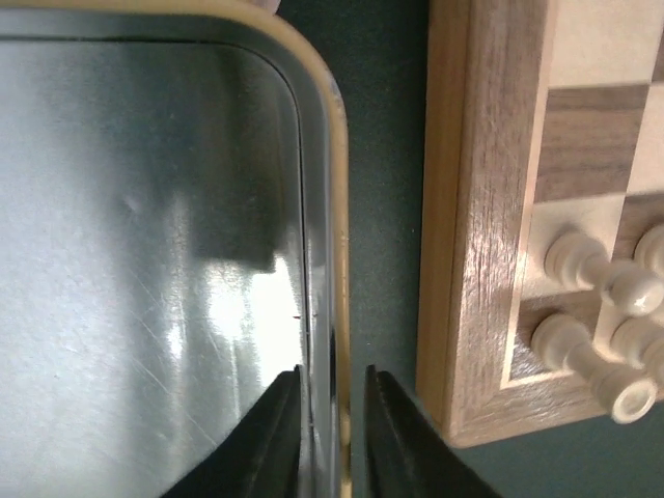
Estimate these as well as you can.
1. I'd like the distance from the camera to the point at <398, 246>. Give it in centimeters.
13.4 centimetres
2. What depth would a depth sensor at the camera report for the point at <564, 271>, in centimeters?
11.4 centimetres
3. the point at <34, 414> further than 9 centimetres from cam
yes
4. What's the distance to the point at <242, 191> from the camera position, in centimeters?
11.5 centimetres
5. I'm checking: the point at <520, 188> further than 20 centimetres from the camera?
no
6. From this vantage point, how far off is the point at <97, 288>, in centimeters?
11.6 centimetres
